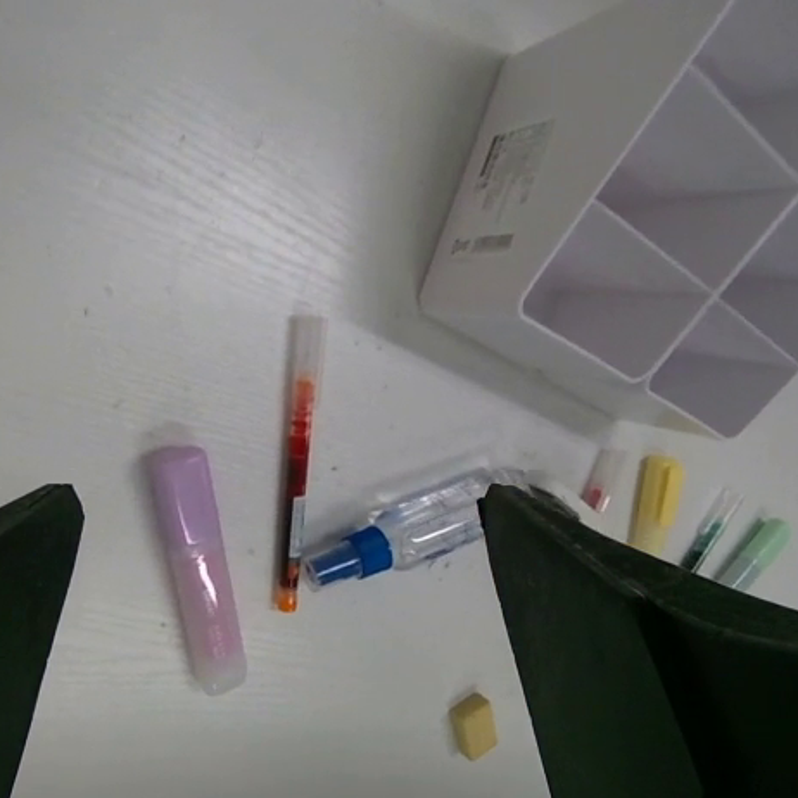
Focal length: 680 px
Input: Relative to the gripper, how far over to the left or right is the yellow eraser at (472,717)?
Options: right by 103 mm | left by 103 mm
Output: right by 103 mm
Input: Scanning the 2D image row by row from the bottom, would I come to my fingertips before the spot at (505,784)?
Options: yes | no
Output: no
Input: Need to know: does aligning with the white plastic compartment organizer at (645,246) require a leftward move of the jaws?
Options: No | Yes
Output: No
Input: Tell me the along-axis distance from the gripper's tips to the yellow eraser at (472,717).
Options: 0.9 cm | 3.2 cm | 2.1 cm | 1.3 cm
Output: 3.2 cm
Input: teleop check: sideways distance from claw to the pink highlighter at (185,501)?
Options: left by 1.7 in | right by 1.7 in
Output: left by 1.7 in
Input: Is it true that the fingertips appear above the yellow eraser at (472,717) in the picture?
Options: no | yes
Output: yes
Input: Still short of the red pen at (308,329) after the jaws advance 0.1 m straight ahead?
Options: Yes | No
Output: Yes
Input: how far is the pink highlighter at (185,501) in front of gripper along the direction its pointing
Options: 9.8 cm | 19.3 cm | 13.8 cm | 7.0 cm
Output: 7.0 cm
